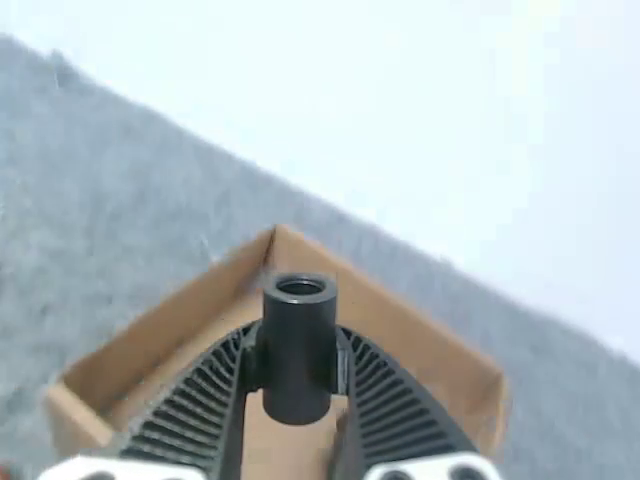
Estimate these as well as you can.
What's the z-distance of point (601, 348) from the camera?
(A) 18.7 in
(B) 36.8 in
(C) 26.2 in
A
Is point (392, 415) or is point (372, 95) the farther one from the camera?
(A) point (392, 415)
(B) point (372, 95)
B
What is the true 3D distance from point (598, 50) to point (230, 112)?
(A) 13.5 in
(B) 8.6 in
(C) 5.5 in
A
Is point (230, 112) more remote from the camera than point (622, 186)?
(A) No
(B) Yes
B
ok so point (598, 50) and point (274, 359), which one is further away from the camera in this shot
(A) point (598, 50)
(B) point (274, 359)
A
